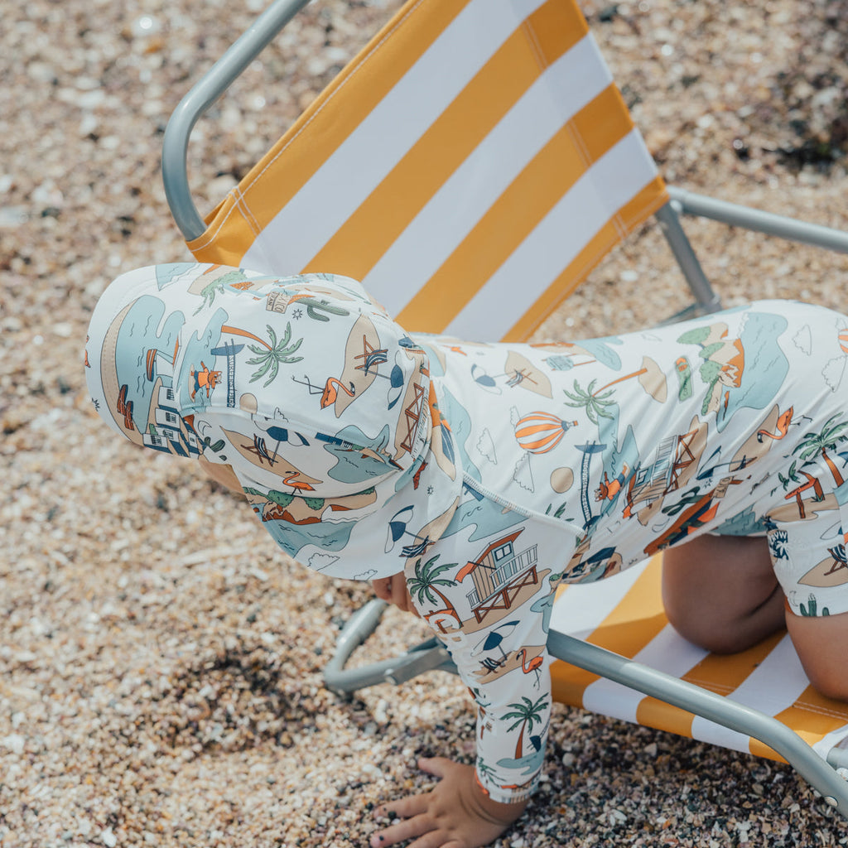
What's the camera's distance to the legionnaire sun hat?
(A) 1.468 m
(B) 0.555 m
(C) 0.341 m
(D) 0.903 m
D
